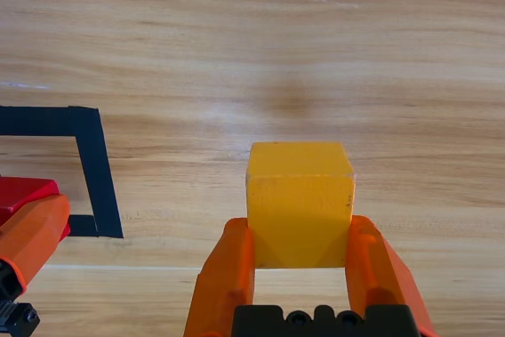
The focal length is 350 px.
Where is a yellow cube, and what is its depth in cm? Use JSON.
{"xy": [300, 184], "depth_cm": 12.3}
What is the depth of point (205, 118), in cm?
23.6
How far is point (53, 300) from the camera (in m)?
0.307
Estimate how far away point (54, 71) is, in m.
0.221
